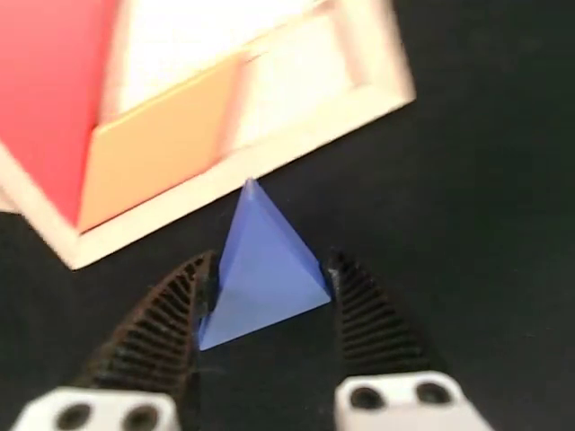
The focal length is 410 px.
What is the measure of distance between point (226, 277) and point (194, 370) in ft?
0.115

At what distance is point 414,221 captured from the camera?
14.6 cm

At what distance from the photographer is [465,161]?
0.138 m

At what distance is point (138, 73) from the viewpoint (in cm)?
11.9

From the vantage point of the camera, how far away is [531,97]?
13.1 centimetres

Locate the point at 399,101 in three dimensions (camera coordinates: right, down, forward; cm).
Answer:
(3.6, -3.3, 12.5)

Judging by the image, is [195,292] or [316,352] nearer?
[195,292]

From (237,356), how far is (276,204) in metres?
0.068

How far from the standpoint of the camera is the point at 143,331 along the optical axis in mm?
92

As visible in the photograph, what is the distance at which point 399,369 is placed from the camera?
0.083m

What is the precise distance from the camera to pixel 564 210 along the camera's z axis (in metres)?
0.149

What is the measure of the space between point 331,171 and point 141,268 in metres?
0.075

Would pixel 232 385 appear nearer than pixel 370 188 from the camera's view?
No

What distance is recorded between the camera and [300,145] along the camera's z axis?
0.126 m

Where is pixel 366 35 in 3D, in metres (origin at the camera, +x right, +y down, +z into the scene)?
(0.024, -0.050, 0.117)

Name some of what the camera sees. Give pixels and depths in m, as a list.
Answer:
- darker blue triangle (260, 269): 0.116 m

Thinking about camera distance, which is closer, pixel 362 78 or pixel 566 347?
pixel 362 78
